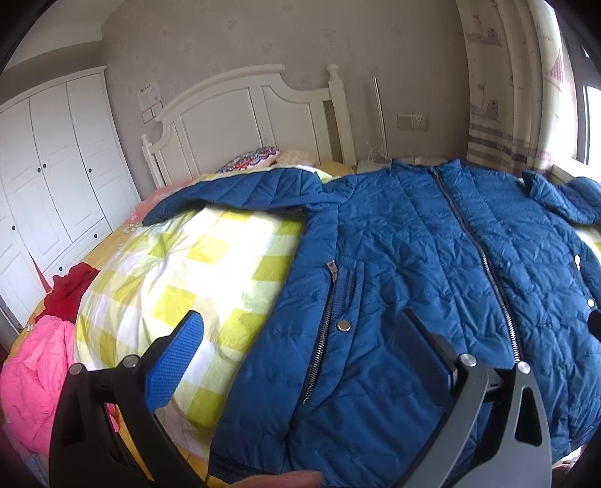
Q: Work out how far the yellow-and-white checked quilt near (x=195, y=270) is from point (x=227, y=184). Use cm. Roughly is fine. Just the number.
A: 24
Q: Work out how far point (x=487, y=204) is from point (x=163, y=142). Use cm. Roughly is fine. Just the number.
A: 175
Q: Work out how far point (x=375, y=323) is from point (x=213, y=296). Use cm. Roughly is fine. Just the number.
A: 19
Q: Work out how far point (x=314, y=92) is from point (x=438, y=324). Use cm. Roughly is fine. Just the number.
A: 116
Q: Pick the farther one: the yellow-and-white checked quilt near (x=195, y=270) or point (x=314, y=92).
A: point (x=314, y=92)
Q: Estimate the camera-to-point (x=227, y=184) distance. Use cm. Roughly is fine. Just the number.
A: 46
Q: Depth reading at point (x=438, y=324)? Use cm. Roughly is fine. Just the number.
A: 17
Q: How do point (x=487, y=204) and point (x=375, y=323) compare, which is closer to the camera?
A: point (x=375, y=323)
